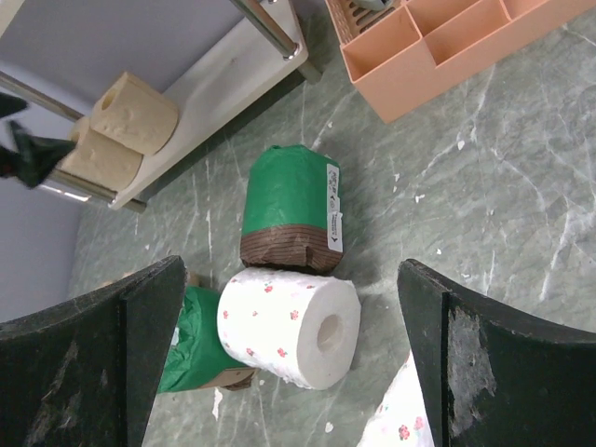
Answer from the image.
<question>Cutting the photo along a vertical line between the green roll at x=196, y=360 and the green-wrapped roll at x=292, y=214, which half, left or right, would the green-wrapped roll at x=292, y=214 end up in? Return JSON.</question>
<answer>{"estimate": "right"}</answer>
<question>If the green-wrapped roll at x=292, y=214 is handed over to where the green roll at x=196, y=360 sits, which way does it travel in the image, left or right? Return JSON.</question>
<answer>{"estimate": "left"}</answer>
